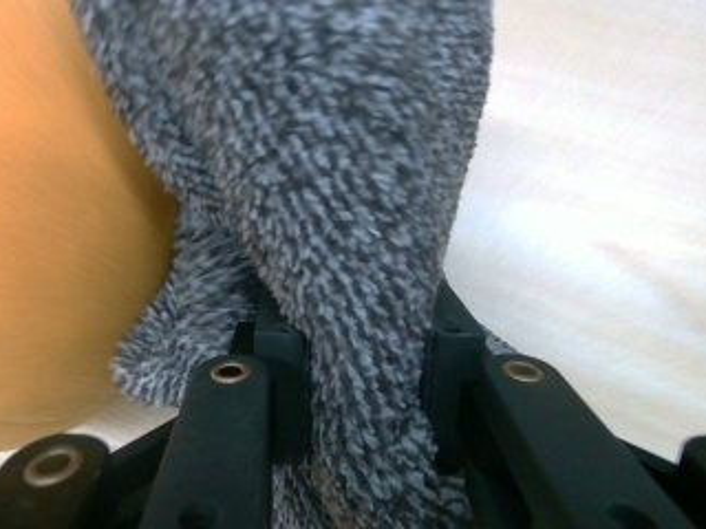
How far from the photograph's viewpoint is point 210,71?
2.81 inches

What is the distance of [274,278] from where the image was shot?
77 millimetres

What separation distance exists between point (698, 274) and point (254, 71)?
15.3 centimetres

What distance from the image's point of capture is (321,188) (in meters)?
0.072

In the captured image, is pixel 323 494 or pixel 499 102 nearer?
pixel 323 494

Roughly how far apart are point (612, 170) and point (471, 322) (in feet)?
0.386

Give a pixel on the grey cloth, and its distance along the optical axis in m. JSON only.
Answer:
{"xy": [336, 166], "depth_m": 0.072}

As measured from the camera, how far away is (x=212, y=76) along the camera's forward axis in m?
0.072

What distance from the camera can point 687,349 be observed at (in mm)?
151

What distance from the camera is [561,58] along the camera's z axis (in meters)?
0.183

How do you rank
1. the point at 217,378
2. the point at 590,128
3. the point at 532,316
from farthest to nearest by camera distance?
the point at 590,128, the point at 532,316, the point at 217,378

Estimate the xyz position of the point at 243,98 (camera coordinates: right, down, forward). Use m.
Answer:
(-0.017, -0.025, 0.071)

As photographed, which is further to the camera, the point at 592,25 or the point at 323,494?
the point at 592,25

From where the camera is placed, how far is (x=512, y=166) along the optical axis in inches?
6.62

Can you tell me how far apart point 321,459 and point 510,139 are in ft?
0.438

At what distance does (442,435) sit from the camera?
0.080 metres

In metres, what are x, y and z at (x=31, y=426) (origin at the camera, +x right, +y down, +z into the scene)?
(-0.067, 0.034, 0.093)

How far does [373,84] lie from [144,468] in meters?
0.064
